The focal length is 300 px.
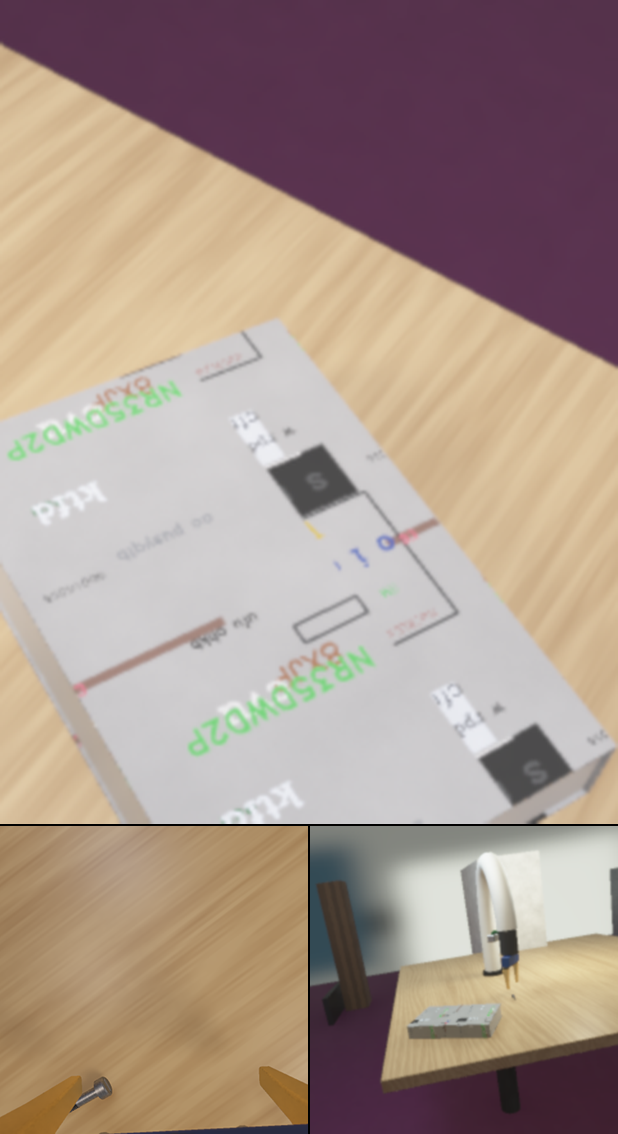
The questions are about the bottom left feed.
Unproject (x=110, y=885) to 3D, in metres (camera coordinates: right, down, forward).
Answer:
(-0.025, -0.055, 0.176)

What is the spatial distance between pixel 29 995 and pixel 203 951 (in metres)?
0.10

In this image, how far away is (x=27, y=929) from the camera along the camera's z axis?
0.18 m

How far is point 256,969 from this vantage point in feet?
0.56

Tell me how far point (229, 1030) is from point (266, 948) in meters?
0.05

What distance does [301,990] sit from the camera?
16.9 cm

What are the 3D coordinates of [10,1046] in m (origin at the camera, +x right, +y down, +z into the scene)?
(-0.084, 0.039, 0.181)

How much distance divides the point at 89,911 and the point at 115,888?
0.067ft

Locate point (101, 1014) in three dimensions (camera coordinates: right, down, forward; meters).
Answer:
(-0.031, 0.020, 0.177)

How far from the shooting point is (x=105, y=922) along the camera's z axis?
176 millimetres

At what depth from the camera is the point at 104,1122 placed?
0.18m

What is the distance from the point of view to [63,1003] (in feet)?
0.58

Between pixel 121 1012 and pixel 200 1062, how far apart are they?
5.4 cm

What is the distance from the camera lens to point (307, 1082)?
169 mm

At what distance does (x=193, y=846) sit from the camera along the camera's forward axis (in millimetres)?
173

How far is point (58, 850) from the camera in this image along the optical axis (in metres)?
0.18
